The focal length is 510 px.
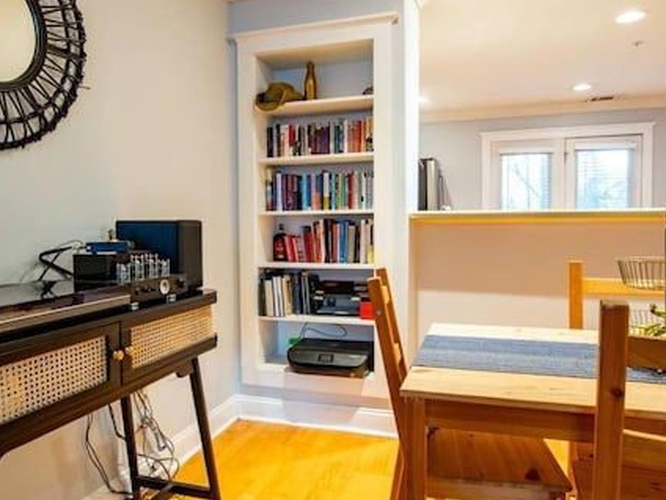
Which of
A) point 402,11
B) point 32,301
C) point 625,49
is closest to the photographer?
point 32,301

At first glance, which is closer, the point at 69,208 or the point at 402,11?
the point at 69,208

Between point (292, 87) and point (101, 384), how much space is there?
1.92 m

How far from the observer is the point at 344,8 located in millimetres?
2455

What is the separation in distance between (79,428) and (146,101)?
4.01 feet

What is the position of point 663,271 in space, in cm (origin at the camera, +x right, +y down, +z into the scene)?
(89, 6, 138)

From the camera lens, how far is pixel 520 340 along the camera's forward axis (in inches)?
61.9

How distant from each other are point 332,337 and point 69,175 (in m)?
1.60

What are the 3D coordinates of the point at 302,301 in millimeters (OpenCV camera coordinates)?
(-162, 268, 2670)

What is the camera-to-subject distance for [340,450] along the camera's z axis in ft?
7.68

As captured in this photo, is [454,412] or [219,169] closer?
[454,412]

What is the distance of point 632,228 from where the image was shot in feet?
7.32

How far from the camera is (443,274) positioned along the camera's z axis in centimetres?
252

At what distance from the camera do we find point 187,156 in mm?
2256

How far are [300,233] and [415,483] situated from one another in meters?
1.74

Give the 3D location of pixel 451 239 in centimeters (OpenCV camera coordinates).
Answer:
(58, -5, 250)

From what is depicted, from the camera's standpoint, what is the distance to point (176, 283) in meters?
1.57

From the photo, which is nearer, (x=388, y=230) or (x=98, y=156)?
(x=98, y=156)

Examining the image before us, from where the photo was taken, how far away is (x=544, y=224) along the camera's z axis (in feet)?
7.72

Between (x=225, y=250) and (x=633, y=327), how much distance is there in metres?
1.82

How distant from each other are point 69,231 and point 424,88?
390 centimetres

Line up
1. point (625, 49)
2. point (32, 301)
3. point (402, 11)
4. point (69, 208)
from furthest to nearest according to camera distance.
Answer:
point (625, 49) > point (402, 11) > point (69, 208) > point (32, 301)

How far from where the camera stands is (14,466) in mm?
1448
